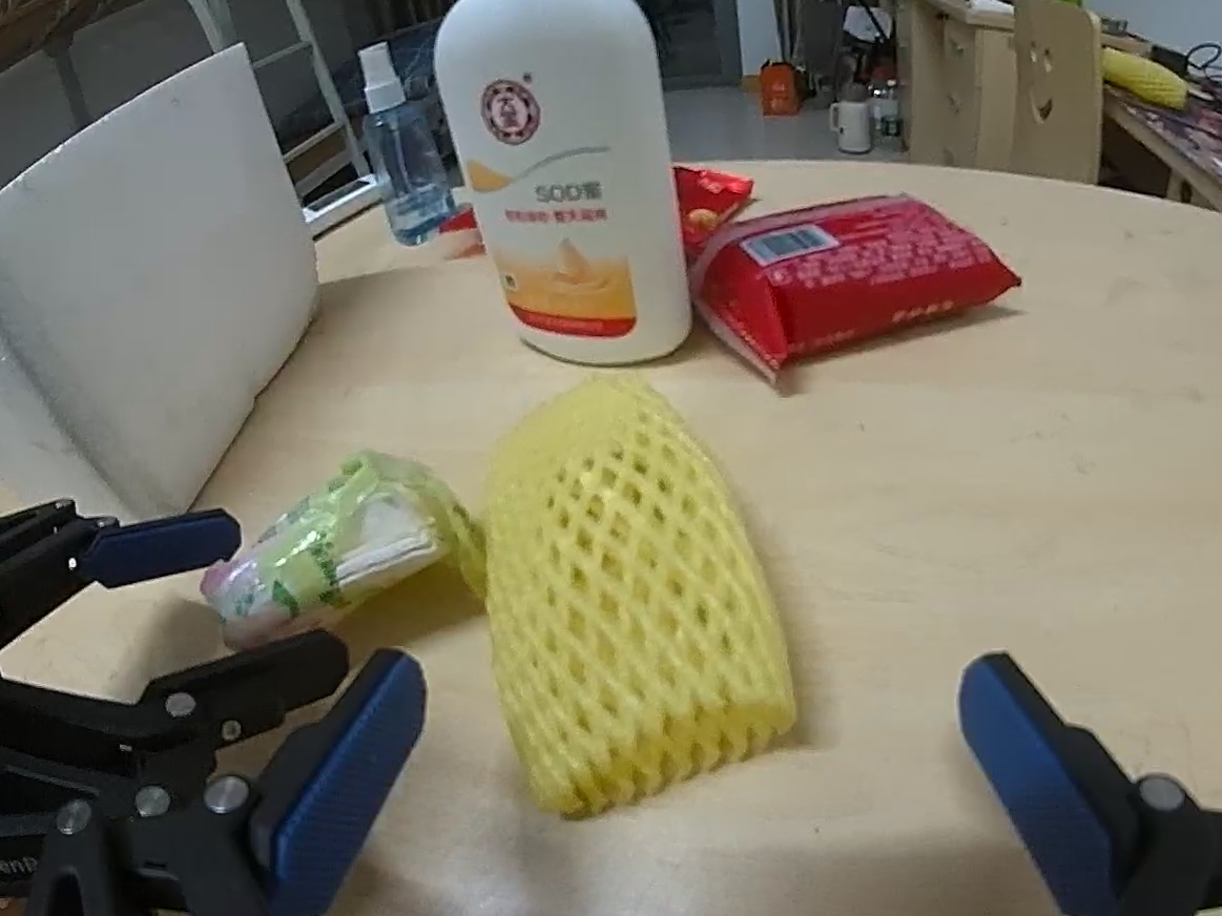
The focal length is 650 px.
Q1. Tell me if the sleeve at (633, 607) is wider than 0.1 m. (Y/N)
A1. N

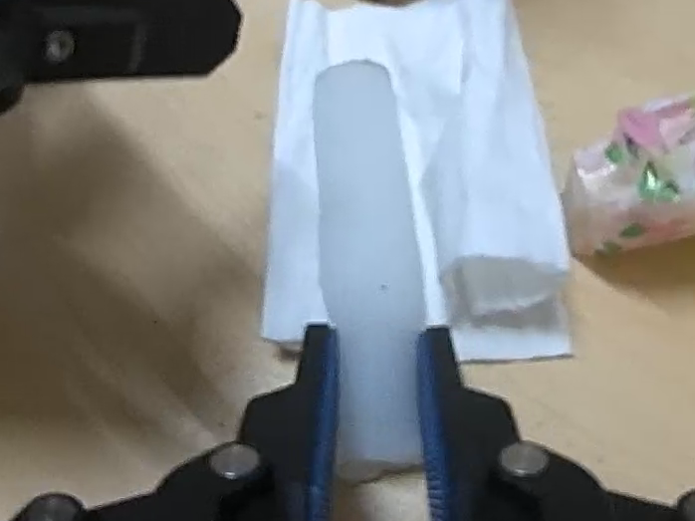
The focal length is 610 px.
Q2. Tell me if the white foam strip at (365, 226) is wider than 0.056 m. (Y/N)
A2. N

